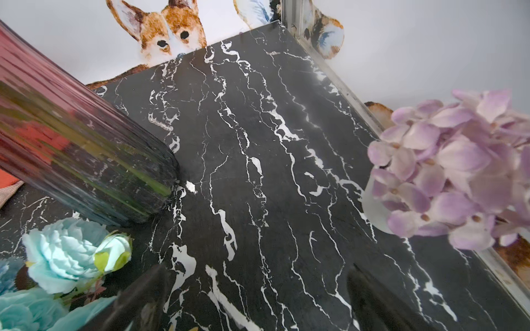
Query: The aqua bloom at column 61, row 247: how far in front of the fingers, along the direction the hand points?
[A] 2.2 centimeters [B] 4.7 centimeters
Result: [B] 4.7 centimeters
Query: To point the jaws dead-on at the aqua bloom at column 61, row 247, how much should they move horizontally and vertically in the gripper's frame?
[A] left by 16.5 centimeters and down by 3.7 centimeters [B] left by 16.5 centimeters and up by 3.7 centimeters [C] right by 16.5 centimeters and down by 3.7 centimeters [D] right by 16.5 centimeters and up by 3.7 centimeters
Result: [A] left by 16.5 centimeters and down by 3.7 centimeters
